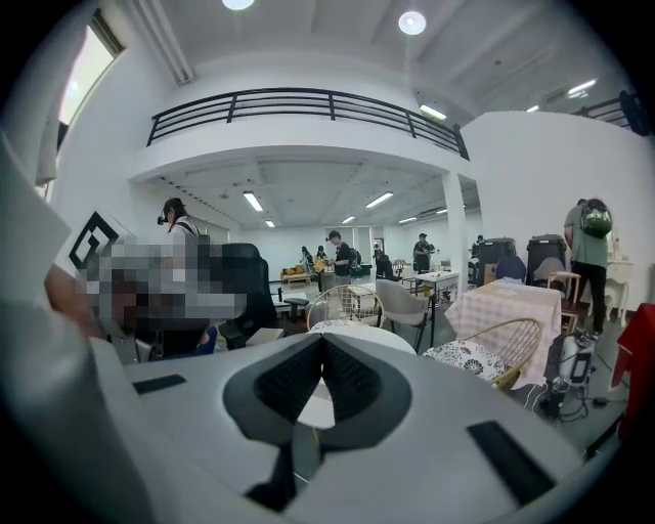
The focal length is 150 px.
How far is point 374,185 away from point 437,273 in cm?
250.1

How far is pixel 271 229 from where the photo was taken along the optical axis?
568.6cm

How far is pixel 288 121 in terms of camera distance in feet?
5.107

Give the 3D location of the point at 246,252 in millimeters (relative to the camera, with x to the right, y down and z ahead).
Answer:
(-664, -62, 1212)

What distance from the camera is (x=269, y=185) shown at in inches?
117.08

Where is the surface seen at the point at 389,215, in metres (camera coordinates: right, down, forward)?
(2.369, -1.642, 5.378)

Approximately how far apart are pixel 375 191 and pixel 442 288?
2.948 metres

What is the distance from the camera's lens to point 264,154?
1.683 m

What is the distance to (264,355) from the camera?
6.8 cm

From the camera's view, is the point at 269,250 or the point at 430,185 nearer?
the point at 430,185

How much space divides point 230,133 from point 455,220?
3731 millimetres

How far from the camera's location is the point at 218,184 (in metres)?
2.661

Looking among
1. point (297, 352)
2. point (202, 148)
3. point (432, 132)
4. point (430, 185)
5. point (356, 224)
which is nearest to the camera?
point (297, 352)

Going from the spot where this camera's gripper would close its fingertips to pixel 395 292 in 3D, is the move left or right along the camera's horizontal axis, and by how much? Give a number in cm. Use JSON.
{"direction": "right", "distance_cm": 52.6}

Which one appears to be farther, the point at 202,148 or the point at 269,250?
the point at 269,250

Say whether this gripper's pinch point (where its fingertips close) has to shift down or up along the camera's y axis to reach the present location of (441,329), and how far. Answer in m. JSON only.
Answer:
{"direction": "down", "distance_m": 0.933}

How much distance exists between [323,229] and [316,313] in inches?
167.81

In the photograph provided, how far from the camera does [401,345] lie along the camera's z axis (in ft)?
1.594

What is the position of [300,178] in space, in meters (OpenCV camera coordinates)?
(-0.522, -1.691, 2.987)

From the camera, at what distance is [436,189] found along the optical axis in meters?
3.613

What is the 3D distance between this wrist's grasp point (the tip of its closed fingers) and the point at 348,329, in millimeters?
641

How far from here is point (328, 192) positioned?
3875mm

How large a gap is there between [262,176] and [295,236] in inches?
132.67

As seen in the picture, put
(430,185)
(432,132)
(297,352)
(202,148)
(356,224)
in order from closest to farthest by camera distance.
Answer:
(297,352), (202,148), (432,132), (430,185), (356,224)

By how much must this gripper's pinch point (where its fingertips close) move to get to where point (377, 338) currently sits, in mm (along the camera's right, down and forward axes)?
(215, 264, 461)

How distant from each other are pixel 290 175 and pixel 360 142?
159.0cm

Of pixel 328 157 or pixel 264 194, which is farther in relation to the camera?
pixel 264 194
